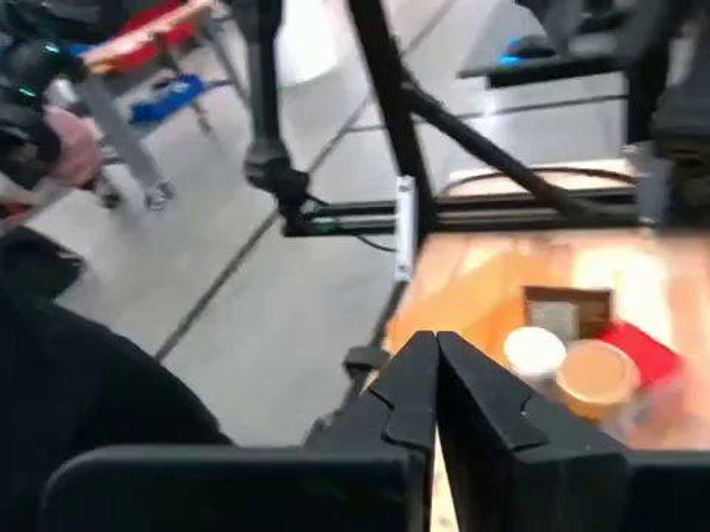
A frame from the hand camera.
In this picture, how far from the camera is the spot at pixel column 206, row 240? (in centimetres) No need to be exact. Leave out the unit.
297
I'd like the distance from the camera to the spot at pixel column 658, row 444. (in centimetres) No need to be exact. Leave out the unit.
40
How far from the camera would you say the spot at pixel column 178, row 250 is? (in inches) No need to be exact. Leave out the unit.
117
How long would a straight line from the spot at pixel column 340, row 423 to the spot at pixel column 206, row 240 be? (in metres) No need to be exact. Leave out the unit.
3.04
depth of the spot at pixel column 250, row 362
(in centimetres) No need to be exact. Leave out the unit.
200
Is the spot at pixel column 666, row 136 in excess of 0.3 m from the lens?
yes
